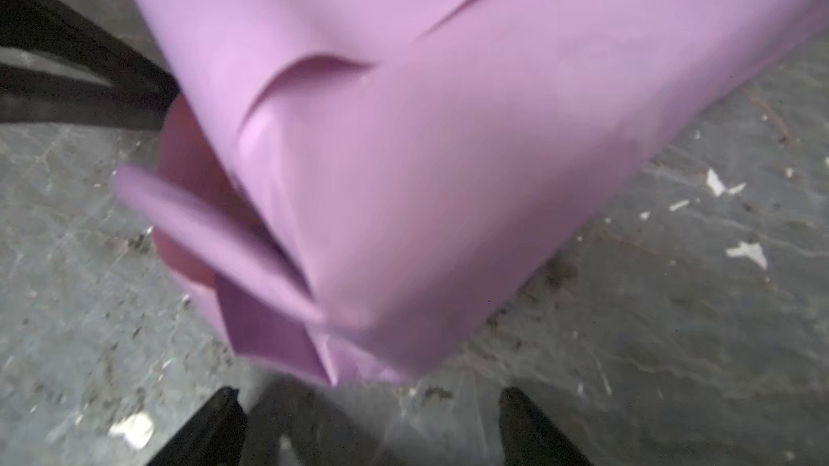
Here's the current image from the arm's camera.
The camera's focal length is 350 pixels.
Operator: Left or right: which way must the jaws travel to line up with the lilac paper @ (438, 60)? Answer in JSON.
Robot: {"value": "right"}
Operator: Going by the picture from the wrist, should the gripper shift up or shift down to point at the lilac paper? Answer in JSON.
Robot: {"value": "up"}
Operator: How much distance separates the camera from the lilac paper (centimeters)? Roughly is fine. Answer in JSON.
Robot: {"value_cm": 6}
